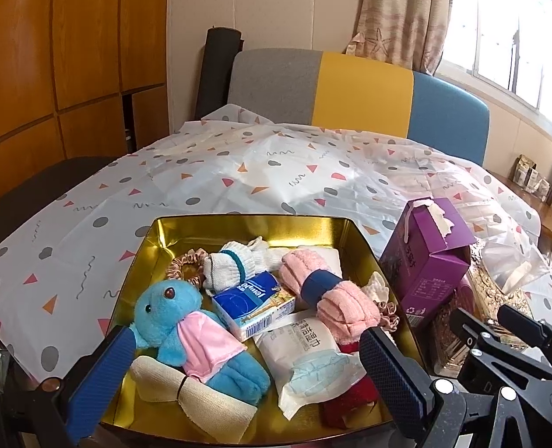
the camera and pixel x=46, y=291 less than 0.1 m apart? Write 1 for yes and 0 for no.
0
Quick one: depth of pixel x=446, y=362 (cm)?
It's 22.2 cm away.
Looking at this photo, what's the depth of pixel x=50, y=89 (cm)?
That's 63.9 cm.
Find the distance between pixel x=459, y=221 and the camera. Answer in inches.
9.7 in from the camera.
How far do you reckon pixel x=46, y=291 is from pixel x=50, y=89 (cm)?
Around 87.3 cm, point to point.
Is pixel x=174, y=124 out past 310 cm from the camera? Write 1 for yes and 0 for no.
0
